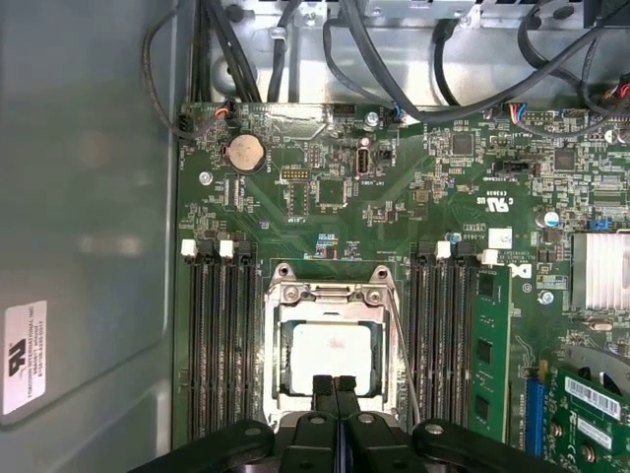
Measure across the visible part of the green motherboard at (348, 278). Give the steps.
Actual size ≈ 22.5 cm
Endpoints: (176, 272), (572, 288)
Apparent size = sqrt((572 - 176)^2 + (288 - 272)^2) = 396 px
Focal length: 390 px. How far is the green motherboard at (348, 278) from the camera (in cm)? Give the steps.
Depth = focal length * actual size / apparent size = 390 * 22.5 / 396 = 22.2 cm
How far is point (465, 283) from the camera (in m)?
0.217
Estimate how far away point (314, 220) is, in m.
0.223
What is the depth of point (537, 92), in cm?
23.1
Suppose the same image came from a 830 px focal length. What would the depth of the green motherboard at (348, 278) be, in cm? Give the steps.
Depth = focal length * actual size / apparent size = 830 * 22.5 / 396 = 47.2 cm
